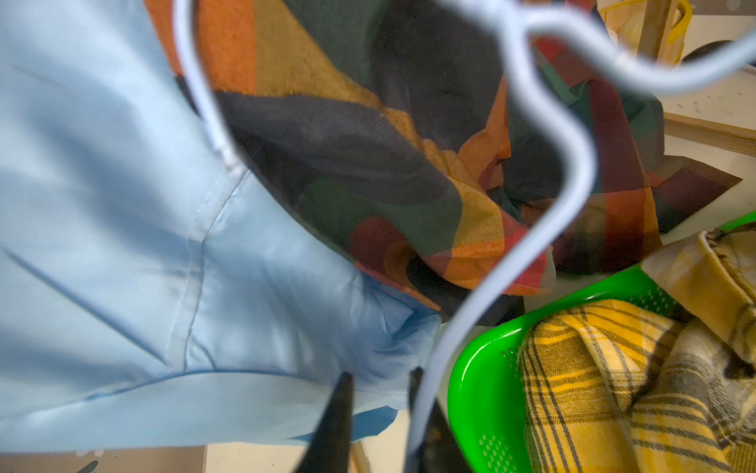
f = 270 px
State the distance between the gripper fingertips and the light blue shirt near (x=122, y=245). Reply in plain English.
Answer: Around 96 millimeters, I'd say.
